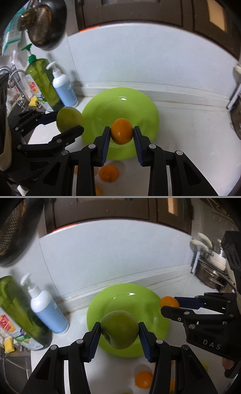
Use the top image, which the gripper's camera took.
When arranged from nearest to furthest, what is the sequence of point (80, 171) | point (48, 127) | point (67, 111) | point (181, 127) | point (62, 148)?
point (80, 171)
point (62, 148)
point (67, 111)
point (181, 127)
point (48, 127)

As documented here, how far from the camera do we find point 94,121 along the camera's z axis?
0.266 metres

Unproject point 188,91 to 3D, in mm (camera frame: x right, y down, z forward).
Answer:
(243, -44, 271)

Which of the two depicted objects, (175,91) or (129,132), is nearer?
(129,132)

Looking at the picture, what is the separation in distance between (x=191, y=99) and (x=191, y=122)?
94 millimetres

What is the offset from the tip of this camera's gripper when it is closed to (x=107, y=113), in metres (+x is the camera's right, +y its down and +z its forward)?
(-0.045, -0.007, 0.155)

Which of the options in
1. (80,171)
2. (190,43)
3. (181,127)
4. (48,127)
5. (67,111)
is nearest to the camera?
(80,171)

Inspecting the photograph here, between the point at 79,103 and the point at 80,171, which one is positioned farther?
the point at 79,103

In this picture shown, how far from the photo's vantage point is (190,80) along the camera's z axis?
246mm

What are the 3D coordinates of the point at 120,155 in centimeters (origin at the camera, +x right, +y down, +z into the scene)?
(-0.2, 11.9, 19.1)

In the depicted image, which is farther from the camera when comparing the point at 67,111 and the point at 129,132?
the point at 67,111

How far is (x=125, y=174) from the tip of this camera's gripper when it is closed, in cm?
13.0

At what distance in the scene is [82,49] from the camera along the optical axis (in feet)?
0.784

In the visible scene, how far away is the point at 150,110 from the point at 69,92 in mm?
266

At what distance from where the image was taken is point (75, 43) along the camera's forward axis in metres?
0.222

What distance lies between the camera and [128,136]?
107mm

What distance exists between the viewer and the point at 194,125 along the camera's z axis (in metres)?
0.229

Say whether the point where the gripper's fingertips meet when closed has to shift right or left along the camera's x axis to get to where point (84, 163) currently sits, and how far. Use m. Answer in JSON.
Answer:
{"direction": "left", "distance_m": 0.028}

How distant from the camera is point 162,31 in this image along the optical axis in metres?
0.166

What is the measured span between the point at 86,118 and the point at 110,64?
0.594 ft

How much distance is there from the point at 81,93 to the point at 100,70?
0.456ft

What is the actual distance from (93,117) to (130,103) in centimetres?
12.3

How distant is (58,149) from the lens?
0.082 m

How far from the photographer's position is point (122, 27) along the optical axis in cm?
17.9

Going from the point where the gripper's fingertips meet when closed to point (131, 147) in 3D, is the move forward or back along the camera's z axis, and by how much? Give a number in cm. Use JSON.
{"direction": "forward", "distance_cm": 7.6}

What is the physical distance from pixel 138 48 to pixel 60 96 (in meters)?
0.295

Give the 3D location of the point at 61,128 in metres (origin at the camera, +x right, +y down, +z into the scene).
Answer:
(-0.097, 0.040, 0.124)
